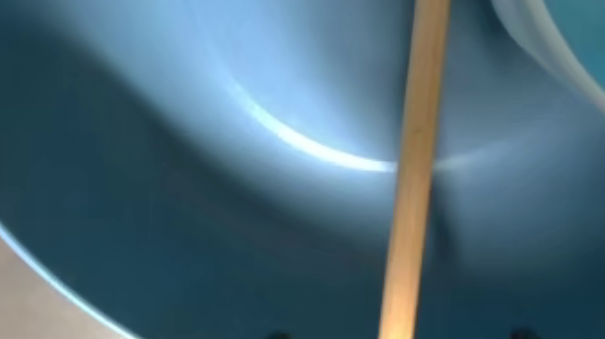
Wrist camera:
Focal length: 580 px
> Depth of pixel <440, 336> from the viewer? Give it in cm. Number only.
13.5
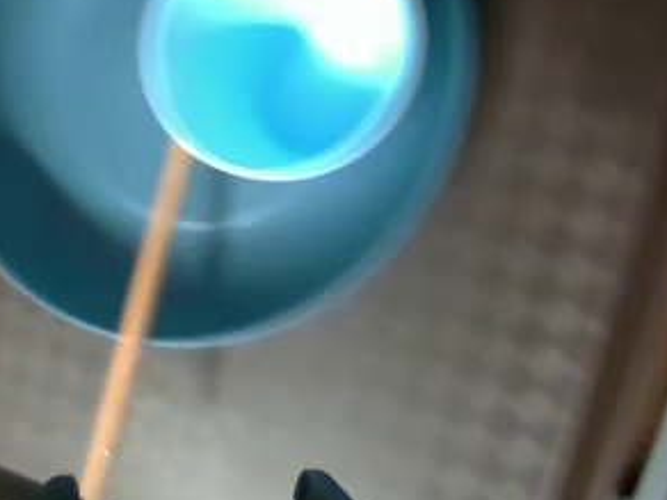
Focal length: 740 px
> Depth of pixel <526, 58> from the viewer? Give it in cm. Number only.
29.1
